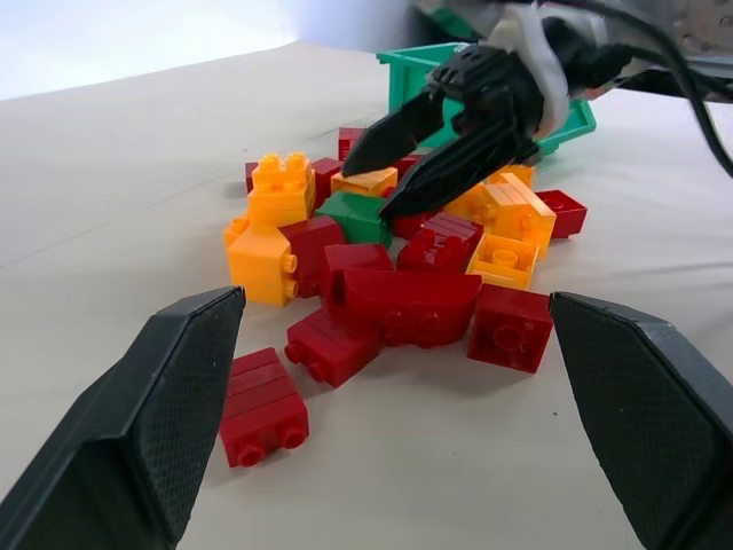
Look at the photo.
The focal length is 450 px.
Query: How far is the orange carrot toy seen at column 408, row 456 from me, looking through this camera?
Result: There isn't an orange carrot toy in this view.
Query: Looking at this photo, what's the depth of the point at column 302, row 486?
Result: ~5.6 inches
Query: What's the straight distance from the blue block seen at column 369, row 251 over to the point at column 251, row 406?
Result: I can't see the blue block here.
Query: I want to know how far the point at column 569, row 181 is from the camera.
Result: ~14.0 inches
